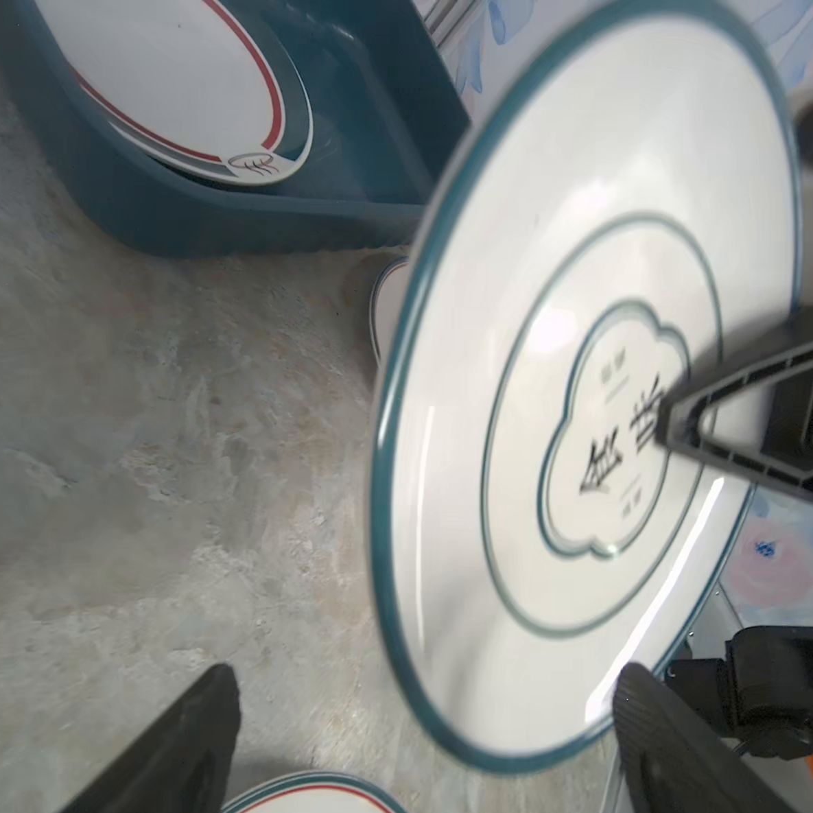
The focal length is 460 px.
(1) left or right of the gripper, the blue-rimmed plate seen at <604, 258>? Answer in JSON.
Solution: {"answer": "right"}
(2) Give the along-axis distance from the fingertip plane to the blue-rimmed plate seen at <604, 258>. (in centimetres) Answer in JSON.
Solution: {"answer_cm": 4.8}
